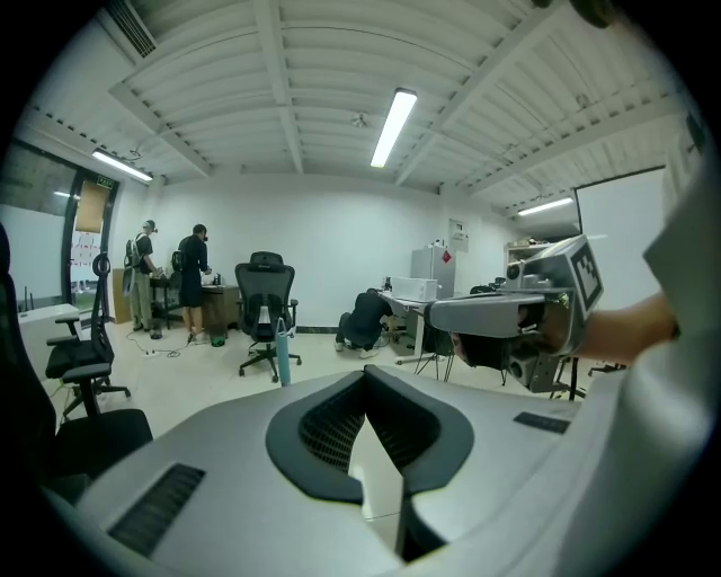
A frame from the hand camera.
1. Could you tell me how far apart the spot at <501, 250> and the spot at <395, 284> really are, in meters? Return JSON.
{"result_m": 3.25}
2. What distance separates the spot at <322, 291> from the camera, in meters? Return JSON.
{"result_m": 2.70}
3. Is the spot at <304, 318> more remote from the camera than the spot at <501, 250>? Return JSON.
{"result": false}
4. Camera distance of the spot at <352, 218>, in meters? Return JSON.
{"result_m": 2.70}
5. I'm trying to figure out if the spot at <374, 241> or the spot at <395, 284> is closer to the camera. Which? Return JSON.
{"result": "spot at <395, 284>"}
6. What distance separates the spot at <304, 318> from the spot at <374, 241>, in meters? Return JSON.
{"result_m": 1.73}
